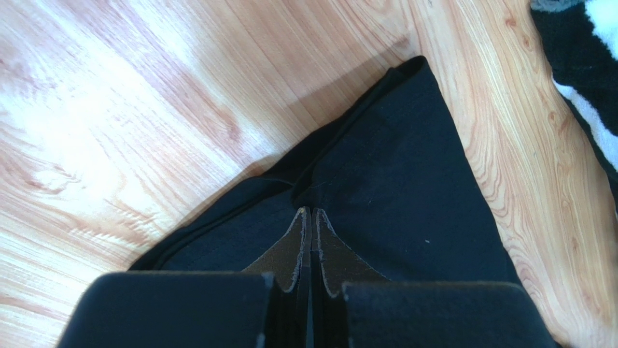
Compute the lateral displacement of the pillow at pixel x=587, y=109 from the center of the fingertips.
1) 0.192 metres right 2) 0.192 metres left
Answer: 1) 0.192 metres right
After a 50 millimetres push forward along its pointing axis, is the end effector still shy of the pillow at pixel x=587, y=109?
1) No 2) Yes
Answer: 2) Yes
